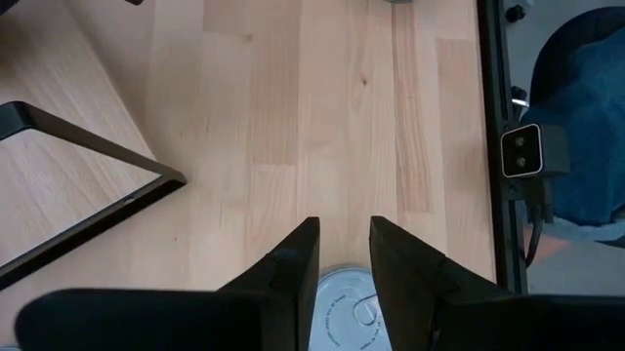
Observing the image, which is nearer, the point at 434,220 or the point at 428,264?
the point at 428,264

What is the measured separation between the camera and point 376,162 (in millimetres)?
295

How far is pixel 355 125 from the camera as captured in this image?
0.298 metres

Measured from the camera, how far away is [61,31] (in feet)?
0.797

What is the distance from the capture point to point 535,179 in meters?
0.263

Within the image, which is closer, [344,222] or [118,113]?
[118,113]

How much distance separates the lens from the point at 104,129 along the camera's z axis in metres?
0.234

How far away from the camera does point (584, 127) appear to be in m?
0.372

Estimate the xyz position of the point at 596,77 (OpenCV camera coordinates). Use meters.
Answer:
(0.340, -0.123, 0.379)

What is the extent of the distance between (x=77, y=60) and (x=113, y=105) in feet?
0.152

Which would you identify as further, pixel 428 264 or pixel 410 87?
pixel 410 87

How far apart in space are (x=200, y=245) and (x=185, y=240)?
1.4 cm

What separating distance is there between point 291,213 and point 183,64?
6.71 inches

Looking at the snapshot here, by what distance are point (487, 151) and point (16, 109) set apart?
0.336 m

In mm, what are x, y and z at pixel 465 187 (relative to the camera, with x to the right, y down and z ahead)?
(142, 8, 299)

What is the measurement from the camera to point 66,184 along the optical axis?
0.738 feet

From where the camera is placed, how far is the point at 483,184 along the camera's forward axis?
0.301 metres
